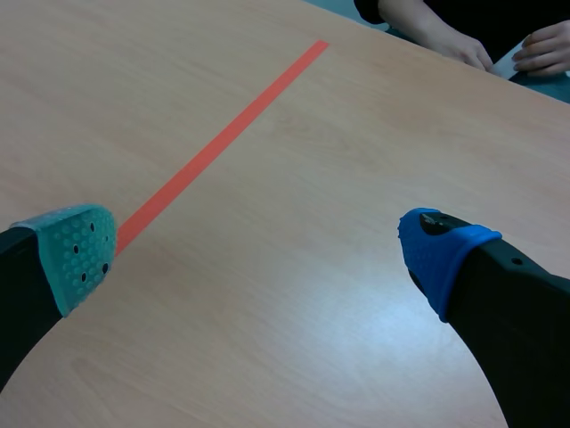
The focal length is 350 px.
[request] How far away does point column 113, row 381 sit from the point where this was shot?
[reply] 259 mm
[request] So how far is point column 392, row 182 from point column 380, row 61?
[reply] 239 mm
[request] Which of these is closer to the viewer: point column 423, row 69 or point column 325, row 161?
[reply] point column 325, row 161
